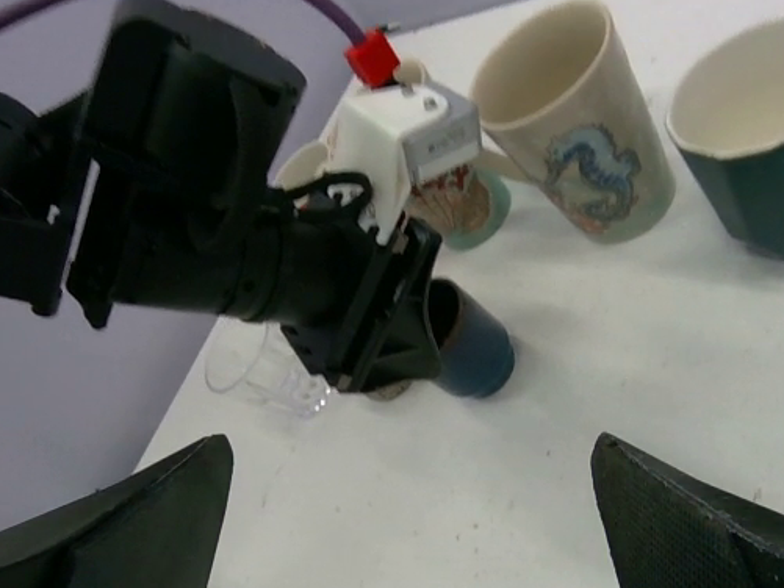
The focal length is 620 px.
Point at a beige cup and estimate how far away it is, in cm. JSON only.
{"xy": [545, 74], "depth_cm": 39.3}
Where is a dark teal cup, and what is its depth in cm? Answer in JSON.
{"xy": [773, 132], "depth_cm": 28.7}
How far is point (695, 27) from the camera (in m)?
0.476
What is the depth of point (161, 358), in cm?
77.5
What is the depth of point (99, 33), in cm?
65.5
